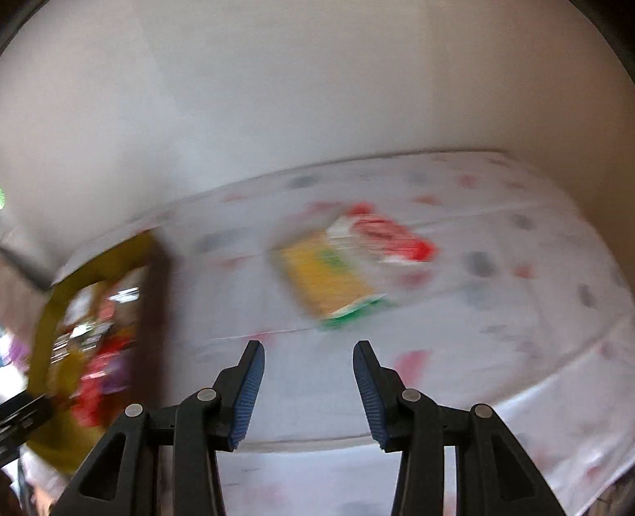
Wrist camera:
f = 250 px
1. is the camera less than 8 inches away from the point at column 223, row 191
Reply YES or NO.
NO
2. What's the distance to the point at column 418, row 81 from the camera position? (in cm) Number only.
27.6
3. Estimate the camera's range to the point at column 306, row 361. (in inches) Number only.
6.8
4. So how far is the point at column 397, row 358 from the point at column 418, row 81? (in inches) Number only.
14.0
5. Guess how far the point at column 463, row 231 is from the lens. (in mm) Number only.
222
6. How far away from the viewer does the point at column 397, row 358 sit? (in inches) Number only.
6.3
